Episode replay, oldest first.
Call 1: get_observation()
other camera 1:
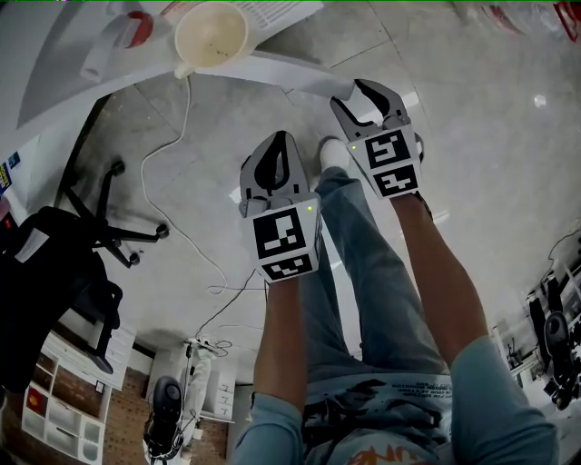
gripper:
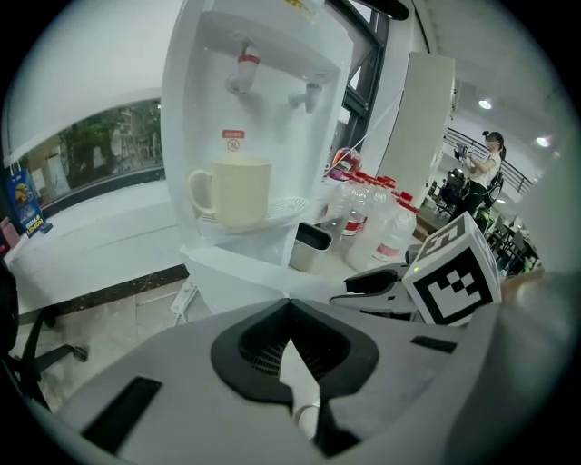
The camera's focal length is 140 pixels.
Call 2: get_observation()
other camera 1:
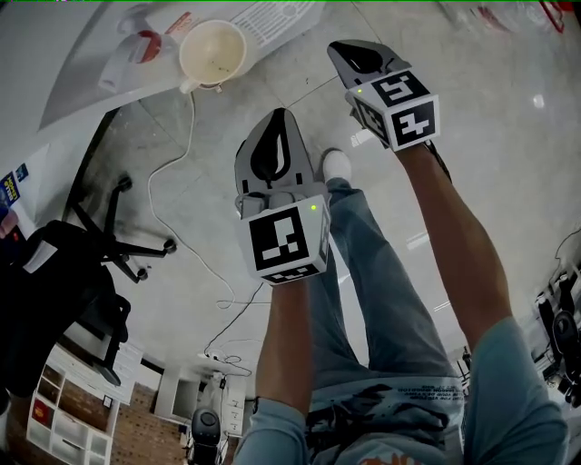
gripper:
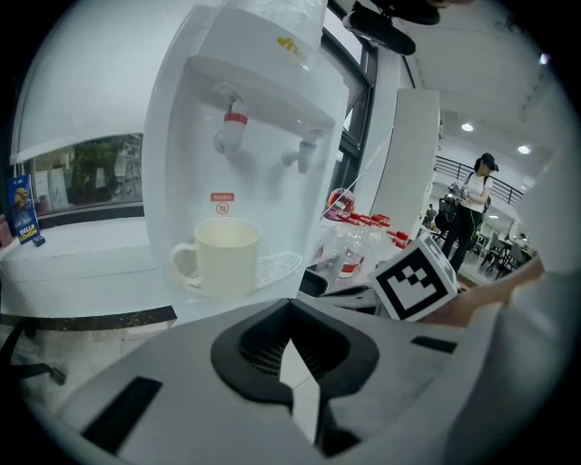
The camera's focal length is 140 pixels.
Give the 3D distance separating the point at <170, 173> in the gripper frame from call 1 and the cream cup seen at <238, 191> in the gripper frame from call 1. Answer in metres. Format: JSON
{"value_m": 0.094}
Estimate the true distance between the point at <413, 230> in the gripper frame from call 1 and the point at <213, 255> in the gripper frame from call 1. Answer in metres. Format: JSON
{"value_m": 0.831}
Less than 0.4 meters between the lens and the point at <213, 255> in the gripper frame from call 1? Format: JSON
{"value": true}
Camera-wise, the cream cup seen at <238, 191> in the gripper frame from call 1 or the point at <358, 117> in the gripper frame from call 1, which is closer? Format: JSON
{"value": "cream cup seen at <238, 191> in the gripper frame from call 1"}
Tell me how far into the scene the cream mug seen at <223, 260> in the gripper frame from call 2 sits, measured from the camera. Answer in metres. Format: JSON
{"value_m": 0.138}
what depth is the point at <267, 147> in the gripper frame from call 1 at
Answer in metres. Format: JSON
{"value_m": 0.220}
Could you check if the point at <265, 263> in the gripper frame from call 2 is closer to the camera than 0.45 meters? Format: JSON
{"value": true}
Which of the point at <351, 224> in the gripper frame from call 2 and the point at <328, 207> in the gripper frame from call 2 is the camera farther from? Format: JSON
{"value": "point at <328, 207> in the gripper frame from call 2"}
